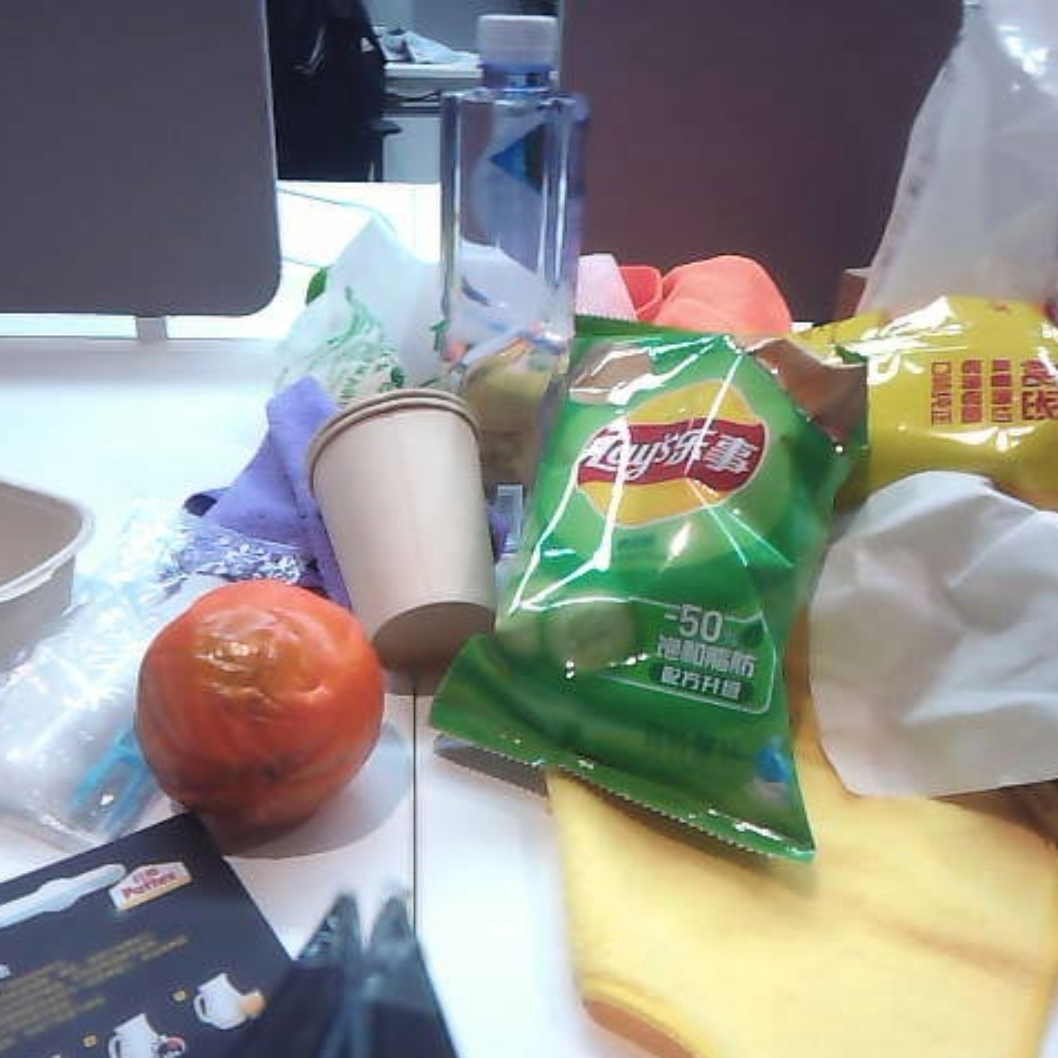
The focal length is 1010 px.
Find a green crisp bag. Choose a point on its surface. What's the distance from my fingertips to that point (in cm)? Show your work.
Where the fingertips would meet: pixel (371, 940), depth ≈ 9.5 cm
Green crisp bag: pixel (701, 454), depth ≈ 33.7 cm
Ahead = object depth - fingertip depth = 33.7 - 9.5 = 24.2 cm
Right of the fingertips ≈ 8.7 cm
Down from the fingertips ≈ -6.5 cm
Straight-line distance = √(ahead² + right² + down²) = √(24.2² + 8.7² + (-6.5)²) = 26.5 cm
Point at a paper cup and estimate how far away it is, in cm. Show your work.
Position in the image: (394, 467)
Edge pixels: (385, 394), (419, 665)
Apparent size = √((419 - 385)² + (665 - 394)²) = 273 px
Real size ≈ 11.1 cm
Depth = focal length × real size / apparent size = 1010 × 11.1 / 273 = 41.1 cm
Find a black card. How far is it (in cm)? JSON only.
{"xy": [152, 956], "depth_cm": 27.0}
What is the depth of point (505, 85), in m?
0.42
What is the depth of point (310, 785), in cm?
30.7
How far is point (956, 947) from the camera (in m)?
0.29
